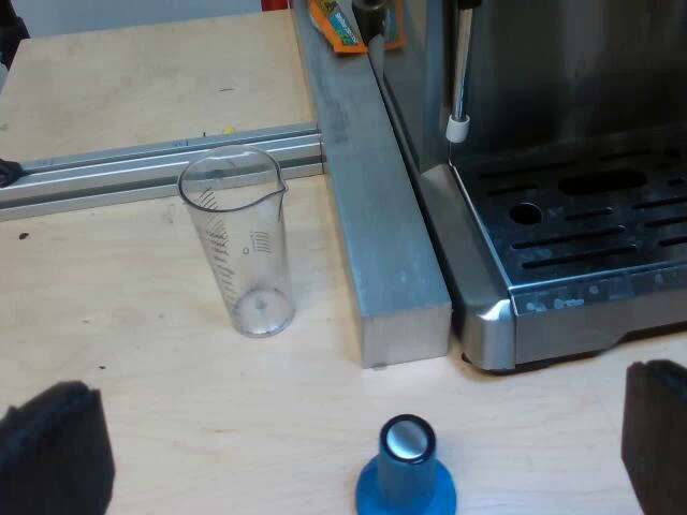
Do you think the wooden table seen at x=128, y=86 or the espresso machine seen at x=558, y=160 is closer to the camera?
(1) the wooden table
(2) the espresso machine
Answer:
(2) the espresso machine
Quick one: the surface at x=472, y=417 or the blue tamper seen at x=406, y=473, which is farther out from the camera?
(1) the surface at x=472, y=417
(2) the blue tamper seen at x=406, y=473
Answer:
(1) the surface at x=472, y=417
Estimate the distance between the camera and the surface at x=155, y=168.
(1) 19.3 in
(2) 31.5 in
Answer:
(1) 19.3 in
